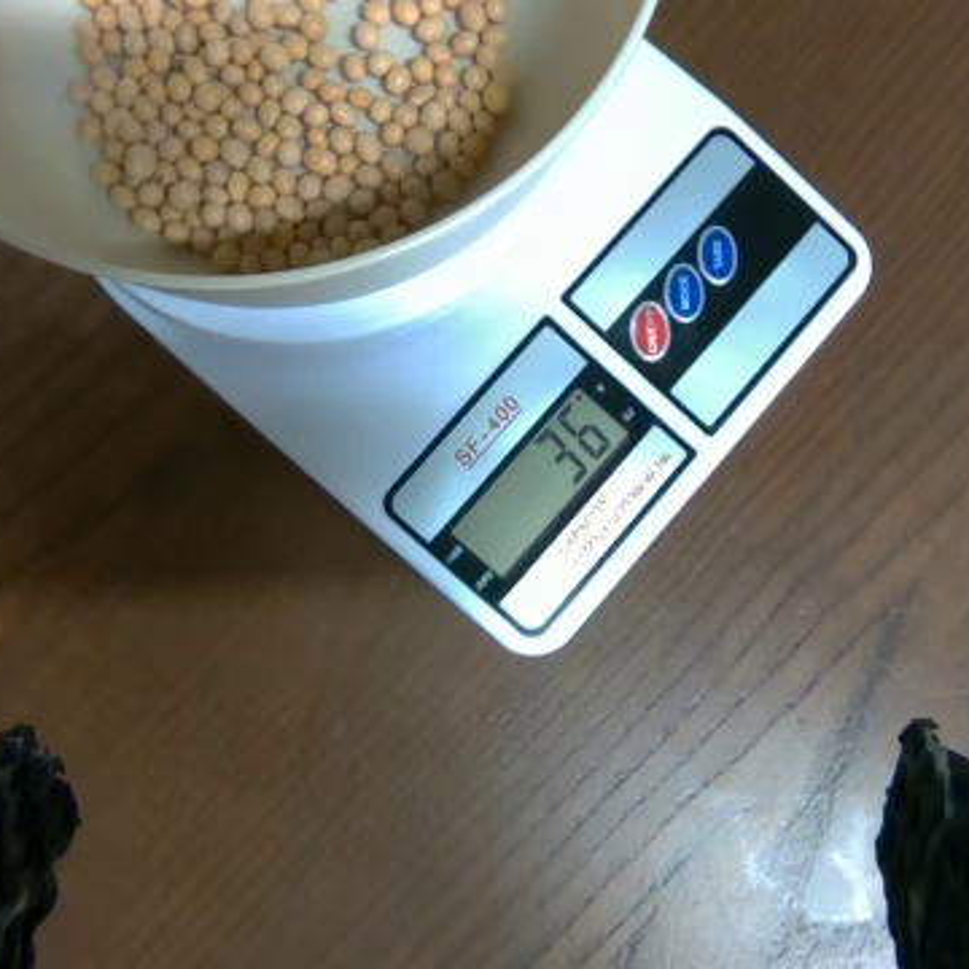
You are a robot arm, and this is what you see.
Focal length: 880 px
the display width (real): 20mm.
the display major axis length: 52mm.
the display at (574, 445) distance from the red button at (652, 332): 39mm.
